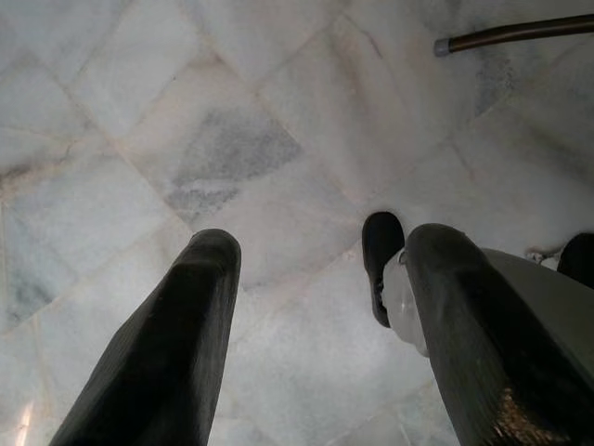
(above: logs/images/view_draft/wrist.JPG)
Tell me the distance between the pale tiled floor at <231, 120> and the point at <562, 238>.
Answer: 23.0 in.
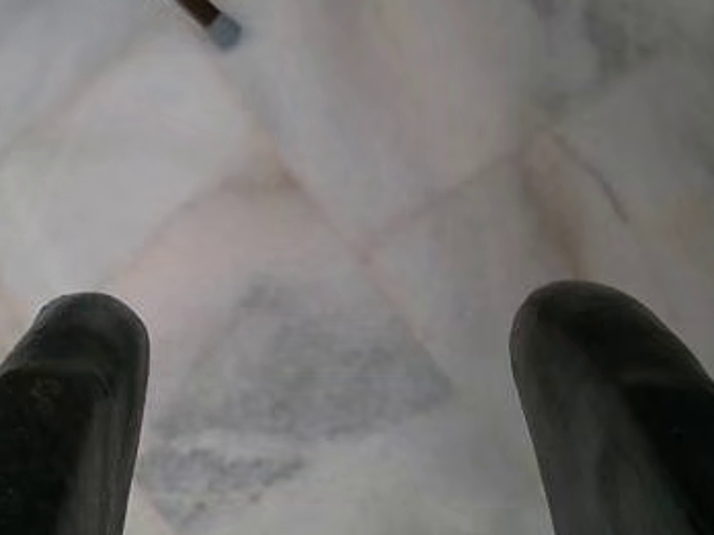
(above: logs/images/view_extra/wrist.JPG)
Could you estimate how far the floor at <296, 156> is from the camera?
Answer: 27.4 in.
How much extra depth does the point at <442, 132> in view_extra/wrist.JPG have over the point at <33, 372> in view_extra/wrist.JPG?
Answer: 25.0 in.
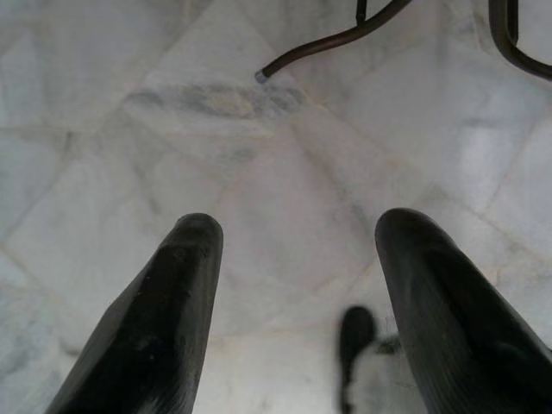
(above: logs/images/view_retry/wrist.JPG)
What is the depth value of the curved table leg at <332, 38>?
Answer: 24.1 in.
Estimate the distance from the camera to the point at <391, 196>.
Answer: 26.3 in.
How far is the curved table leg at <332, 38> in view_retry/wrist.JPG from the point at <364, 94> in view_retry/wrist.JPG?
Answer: 5.8 in.
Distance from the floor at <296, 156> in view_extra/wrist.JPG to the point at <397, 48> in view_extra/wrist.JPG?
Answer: 5.2 in.
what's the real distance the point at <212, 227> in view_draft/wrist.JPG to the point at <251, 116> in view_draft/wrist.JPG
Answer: 8.0 in.
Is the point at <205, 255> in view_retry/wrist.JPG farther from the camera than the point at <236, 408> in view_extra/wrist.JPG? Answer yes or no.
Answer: No.
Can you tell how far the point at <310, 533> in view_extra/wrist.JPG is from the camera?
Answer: 24.6 in.
